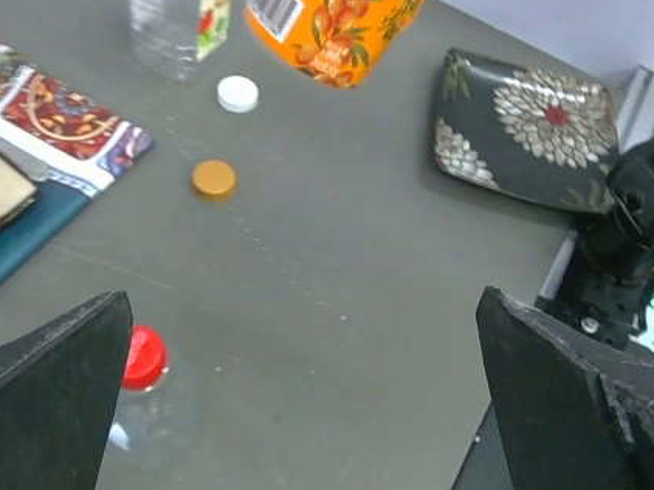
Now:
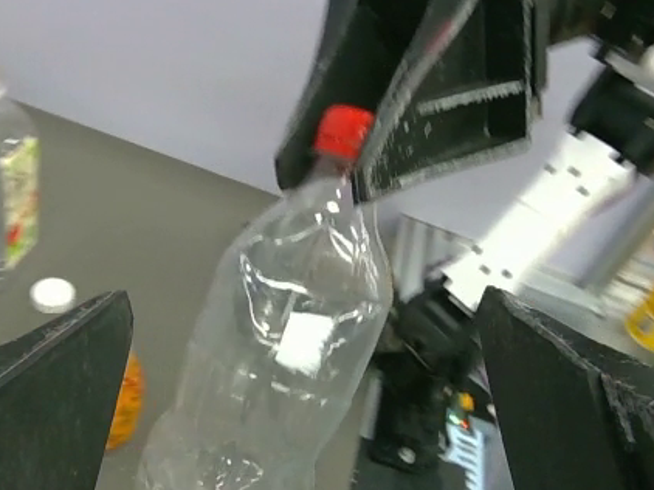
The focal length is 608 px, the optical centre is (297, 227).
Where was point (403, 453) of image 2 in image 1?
[586, 323]
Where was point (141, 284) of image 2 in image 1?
[327, 97]
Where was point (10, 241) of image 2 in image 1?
[202, 29]
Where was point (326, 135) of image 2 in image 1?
moved
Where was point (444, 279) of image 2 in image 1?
out of view
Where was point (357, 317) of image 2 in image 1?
moved
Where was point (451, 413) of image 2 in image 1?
[653, 296]
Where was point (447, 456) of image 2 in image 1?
[639, 338]
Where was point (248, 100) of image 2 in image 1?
out of view
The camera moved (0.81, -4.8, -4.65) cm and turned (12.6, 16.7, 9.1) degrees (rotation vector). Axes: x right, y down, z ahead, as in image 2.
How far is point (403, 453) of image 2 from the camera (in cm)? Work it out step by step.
Same point in image 1: (586, 323)
Lens distortion: small
Corrected for the turn = (586, 323) rotated by (-12.6, -16.7, -9.1) degrees = (420, 419)
Disparity in y = 419 - 453 = -34 px
Pixels from centre = 419 - 227 = 192 px
Depth = (focal length * move down - pixels from centre * move ahead) / disparity = (608 * (-4.8) - 192 * (-4.65)) / (-34) = (-2918.4 - (-892.8)) / (-34) = -2025.6 / (-34) = 59.6 cm
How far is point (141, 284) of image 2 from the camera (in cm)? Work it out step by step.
Same point in image 1: (327, 97)
Lens distortion: small
Corrected for the turn = (327, 97) rotated by (-12.6, -16.7, -9.1) degrees = (137, 242)
Disparity in y = 242 - 284 = -42 px
Pixels from centre = 242 - 227 = 15 px
Depth = (focal length * move down - pixels from centre * move ahead) / disparity = (608 * (-4.8) - 15 * (-4.65)) / (-42) = (-2918.4 - (-69.75)) / (-42) = -2848.65 / (-42) = 67.8 cm
